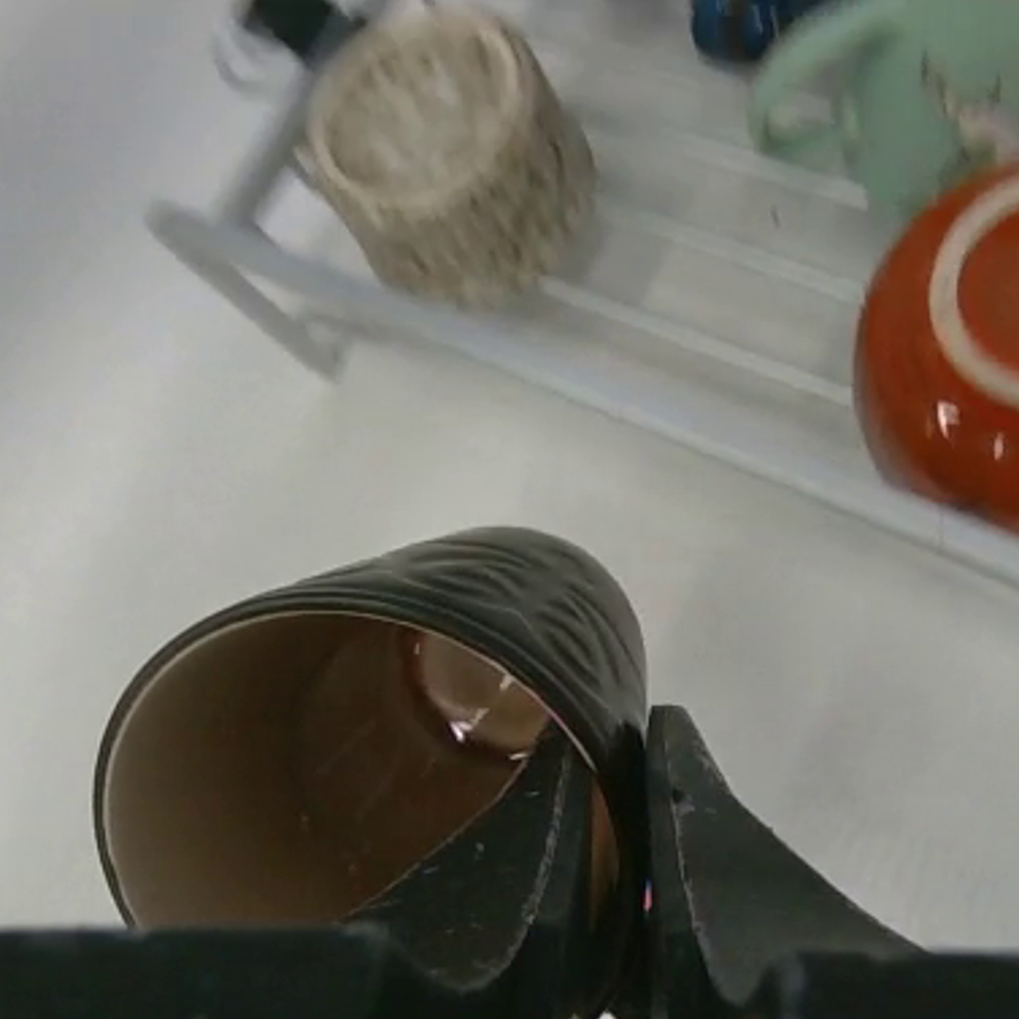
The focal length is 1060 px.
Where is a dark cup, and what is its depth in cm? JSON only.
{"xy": [331, 725], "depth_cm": 17.2}
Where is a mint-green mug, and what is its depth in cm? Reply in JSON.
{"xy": [990, 44], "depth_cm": 22.2}
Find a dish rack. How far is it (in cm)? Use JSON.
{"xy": [696, 322], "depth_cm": 33.5}
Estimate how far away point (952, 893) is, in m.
0.271
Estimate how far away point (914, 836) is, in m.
0.277
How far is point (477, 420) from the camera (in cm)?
34.8
